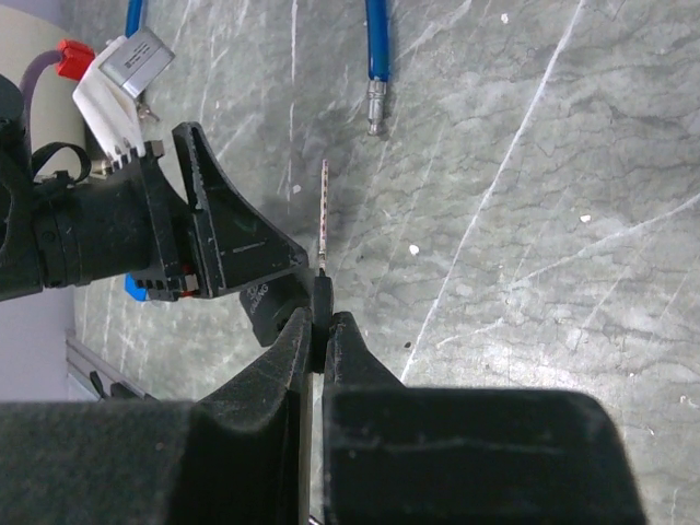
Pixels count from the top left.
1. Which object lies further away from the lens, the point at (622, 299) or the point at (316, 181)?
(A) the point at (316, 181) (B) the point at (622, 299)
A
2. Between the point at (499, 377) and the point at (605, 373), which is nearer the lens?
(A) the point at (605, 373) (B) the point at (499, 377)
A
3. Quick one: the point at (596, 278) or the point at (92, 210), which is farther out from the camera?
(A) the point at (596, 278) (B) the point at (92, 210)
B
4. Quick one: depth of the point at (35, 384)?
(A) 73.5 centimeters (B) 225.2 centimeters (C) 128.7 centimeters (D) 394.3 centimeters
A
